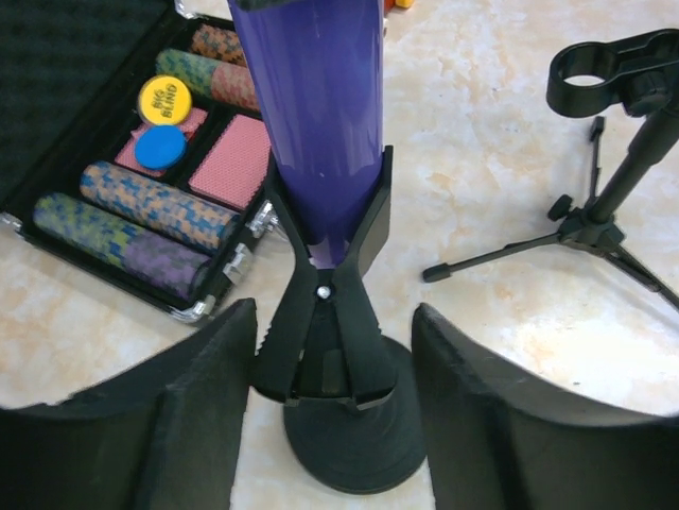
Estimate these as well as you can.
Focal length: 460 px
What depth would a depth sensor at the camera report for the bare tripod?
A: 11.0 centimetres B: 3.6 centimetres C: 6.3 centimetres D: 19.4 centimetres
D
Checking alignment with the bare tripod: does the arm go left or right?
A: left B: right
B
